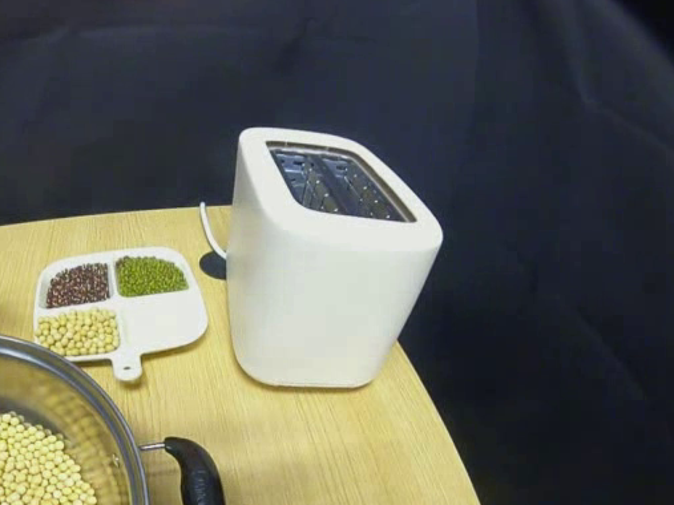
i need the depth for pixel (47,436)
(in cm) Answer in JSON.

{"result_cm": 19}

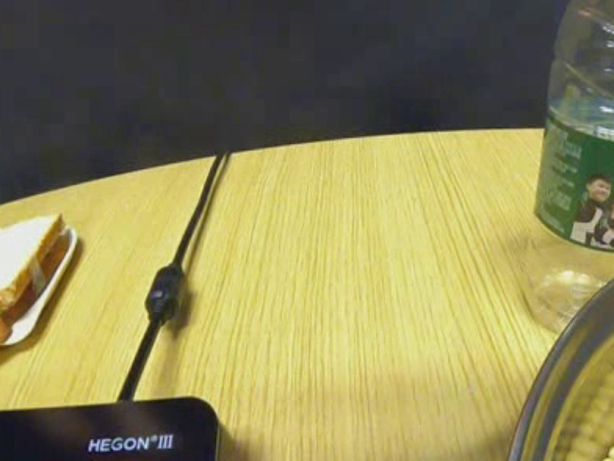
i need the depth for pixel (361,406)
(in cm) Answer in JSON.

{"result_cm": 20}

